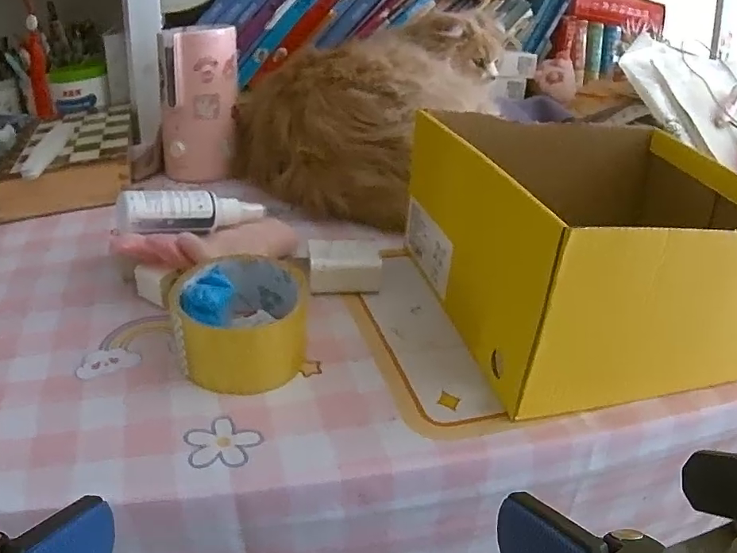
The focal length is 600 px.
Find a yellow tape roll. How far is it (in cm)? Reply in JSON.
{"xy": [241, 342], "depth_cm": 32.1}
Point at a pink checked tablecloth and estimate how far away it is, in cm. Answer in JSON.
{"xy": [52, 412], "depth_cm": 32.3}
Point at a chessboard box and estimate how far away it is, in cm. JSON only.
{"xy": [68, 158], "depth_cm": 55.5}
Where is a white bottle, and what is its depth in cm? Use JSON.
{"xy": [179, 210], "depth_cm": 42.6}
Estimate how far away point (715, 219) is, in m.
0.394
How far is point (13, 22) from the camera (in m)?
0.822
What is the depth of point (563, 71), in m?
0.790
